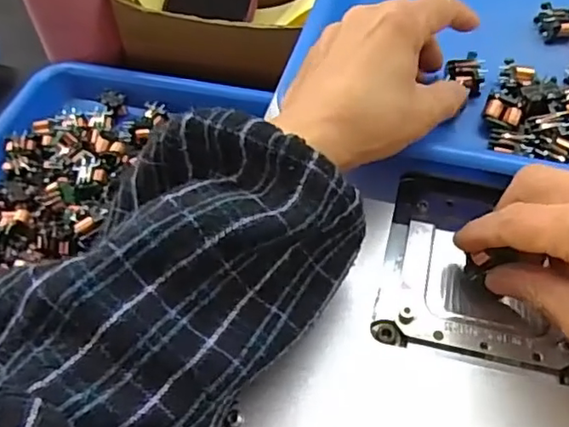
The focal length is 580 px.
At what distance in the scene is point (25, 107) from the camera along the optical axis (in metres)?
0.498

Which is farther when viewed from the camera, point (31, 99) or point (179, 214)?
point (31, 99)

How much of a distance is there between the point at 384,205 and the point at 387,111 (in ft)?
0.191

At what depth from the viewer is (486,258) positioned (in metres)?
0.249

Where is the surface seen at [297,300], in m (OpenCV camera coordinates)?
(0.005, 0.032, 0.217)

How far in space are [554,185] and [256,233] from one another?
0.385 ft

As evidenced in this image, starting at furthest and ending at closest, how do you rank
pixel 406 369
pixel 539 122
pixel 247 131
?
pixel 539 122 → pixel 406 369 → pixel 247 131

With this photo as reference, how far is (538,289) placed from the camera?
0.222m

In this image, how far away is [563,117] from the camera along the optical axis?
11.34 inches

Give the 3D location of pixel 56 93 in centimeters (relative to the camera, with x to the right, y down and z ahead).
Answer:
(-19.5, -10.4, 51.7)

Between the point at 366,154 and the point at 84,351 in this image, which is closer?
the point at 84,351

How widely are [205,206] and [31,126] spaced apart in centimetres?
34.9

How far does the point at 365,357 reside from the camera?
0.242m

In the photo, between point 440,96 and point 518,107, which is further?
point 518,107

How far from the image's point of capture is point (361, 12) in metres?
0.257

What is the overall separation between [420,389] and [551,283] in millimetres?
67

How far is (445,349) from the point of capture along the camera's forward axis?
0.805ft

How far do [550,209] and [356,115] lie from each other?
8.4cm

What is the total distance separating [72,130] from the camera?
0.492 m

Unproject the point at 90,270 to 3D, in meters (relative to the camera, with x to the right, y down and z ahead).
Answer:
(-0.060, 0.017, 0.190)

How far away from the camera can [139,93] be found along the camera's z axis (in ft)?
1.673

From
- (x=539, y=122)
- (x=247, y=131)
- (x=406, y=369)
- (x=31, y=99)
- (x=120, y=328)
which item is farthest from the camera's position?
(x=31, y=99)
